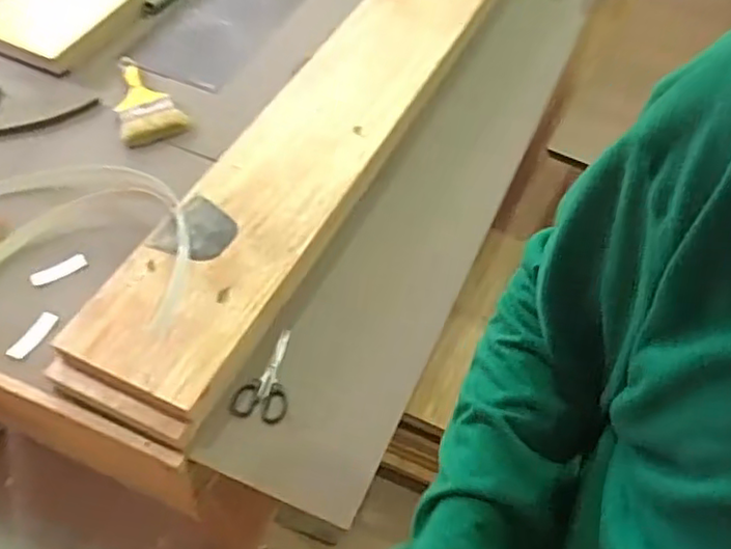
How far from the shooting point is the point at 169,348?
856 mm

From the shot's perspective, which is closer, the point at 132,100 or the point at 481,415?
the point at 481,415

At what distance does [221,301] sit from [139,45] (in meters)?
0.741

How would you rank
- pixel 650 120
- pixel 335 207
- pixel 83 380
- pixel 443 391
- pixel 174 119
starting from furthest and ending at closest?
pixel 443 391, pixel 174 119, pixel 335 207, pixel 83 380, pixel 650 120

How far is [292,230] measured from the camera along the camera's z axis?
3.258 ft

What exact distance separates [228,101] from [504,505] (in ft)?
3.622

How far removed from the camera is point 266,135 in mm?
1091

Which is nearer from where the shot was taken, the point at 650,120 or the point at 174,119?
the point at 650,120

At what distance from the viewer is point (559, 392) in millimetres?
376

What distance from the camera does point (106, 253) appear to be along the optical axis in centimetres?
105.1

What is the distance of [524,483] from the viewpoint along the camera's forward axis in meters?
0.355

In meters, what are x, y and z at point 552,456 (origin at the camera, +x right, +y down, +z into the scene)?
(0.109, 0.105, 0.379)

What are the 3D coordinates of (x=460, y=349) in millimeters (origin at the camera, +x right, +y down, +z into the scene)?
(206, 158, 1401)

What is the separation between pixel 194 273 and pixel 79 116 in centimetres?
47.3

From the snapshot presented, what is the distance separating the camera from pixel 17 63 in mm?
1282

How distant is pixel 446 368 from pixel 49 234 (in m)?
0.779

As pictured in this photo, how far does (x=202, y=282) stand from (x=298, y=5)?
32.99 inches

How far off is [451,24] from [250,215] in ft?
2.120

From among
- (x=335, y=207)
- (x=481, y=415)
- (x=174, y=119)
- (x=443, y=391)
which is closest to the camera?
(x=481, y=415)

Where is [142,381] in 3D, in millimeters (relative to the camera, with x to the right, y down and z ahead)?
(-268, 129, 833)

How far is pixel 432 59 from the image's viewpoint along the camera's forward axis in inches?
51.04

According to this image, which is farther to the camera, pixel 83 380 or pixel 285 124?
pixel 285 124

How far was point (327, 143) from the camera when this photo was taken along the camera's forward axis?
1.118 m
